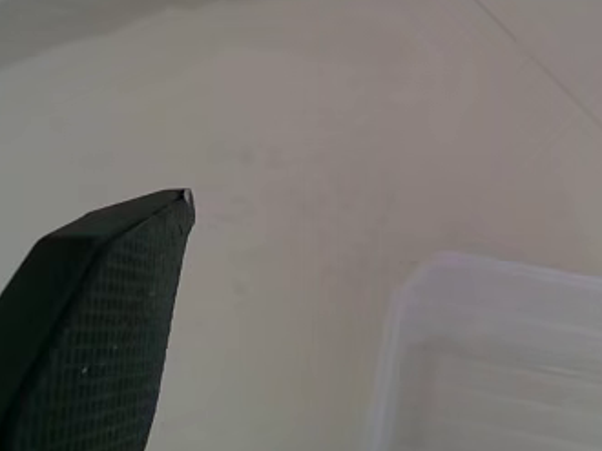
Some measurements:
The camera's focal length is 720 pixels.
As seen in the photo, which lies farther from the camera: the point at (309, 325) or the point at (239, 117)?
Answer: The farther one is the point at (239, 117).
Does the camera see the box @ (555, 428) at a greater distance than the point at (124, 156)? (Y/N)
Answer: N
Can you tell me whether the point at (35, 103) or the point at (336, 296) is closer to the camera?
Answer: Closer: the point at (336, 296)
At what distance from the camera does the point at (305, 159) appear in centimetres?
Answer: Close to 34.5 cm.
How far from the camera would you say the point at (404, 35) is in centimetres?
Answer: Roughly 42.7 cm.
